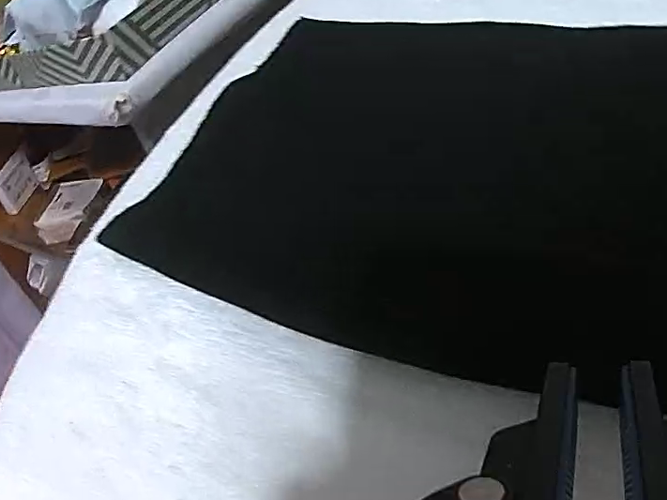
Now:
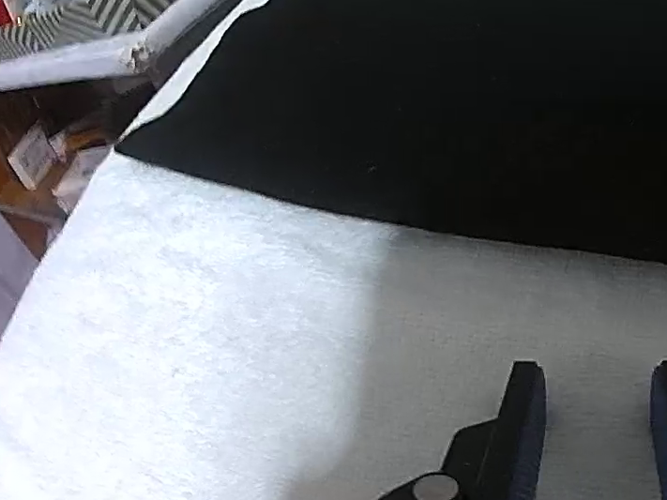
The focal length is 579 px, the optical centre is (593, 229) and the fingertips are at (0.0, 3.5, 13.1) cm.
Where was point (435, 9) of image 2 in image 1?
[439, 95]
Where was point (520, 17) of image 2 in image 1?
[531, 111]
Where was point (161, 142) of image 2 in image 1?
[145, 234]
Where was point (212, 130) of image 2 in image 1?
[199, 224]
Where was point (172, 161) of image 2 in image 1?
[156, 260]
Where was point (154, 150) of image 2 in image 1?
[137, 244]
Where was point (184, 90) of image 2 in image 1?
[169, 169]
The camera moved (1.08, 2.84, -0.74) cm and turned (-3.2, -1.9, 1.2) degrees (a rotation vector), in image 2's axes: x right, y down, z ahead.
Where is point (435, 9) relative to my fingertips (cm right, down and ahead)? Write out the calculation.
Match in image 1: (439, 95)
Lens distortion: too large to triangulate
Estimated depth ≈ 22.5 cm
Right of the camera ≈ -6.6 cm
Down from the camera ≈ -9.3 cm
From the fingertips = (right, down, depth) - fingertips = (-6.6, -9.3, 22.5) - (0.0, 3.5, 13.1) = (-6.6, -12.8, 9.4) cm
Between the fingers? no
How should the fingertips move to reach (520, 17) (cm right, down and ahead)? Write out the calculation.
Match in image 1: (531, 111)
Lens distortion: too large to triangulate
Estimated depth ≈ 21.8 cm
Right of the camera ≈ -2.9 cm
Down from the camera ≈ -8.4 cm
From the fingertips = (right, down, depth) - fingertips = (-2.9, -8.4, 21.8) - (0.0, 3.5, 13.1) = (-2.9, -11.9, 8.7) cm
Between the fingers? no
